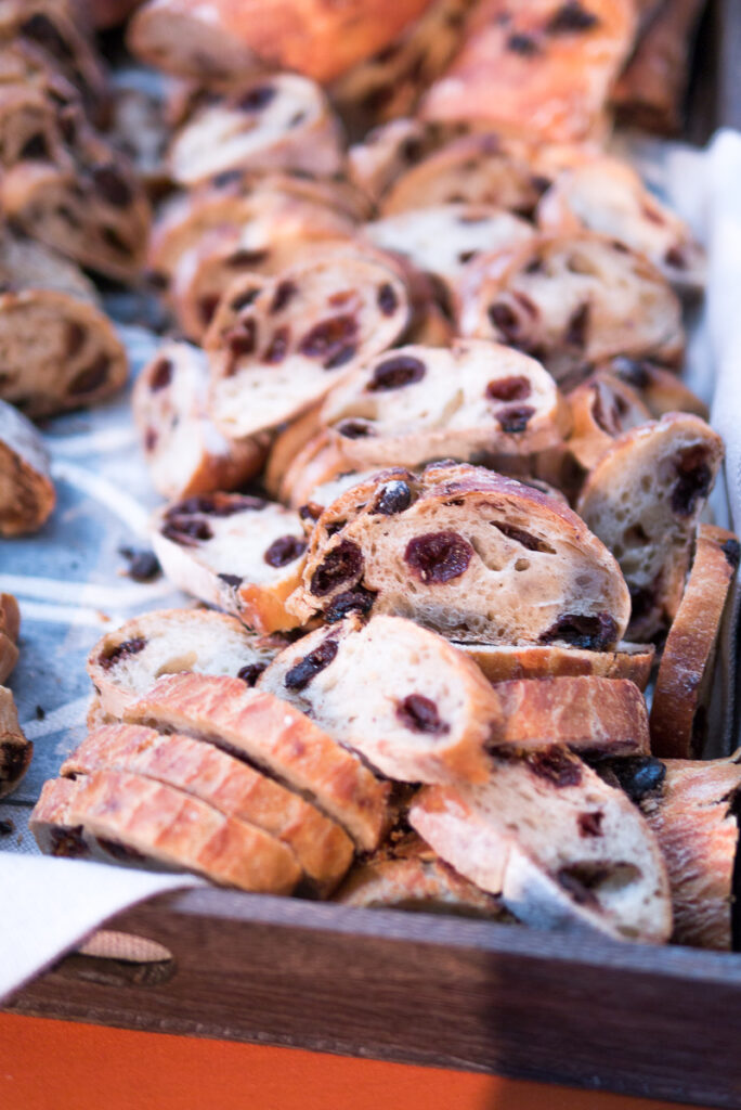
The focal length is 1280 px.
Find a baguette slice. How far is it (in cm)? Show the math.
Location: (222, 791)
Endpoints: (93, 732), (351, 856)
Size in the image = sqrt((351 - 93)**2 + (856 - 732)**2) = 286 px
Real size ~ 6.5 cm
Distance = focal length * real size / size in the image = 1280 * 6.5 / 286 = 29.1 cm
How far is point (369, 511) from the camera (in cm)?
33.2
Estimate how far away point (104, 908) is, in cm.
27.1
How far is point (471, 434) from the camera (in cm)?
38.2
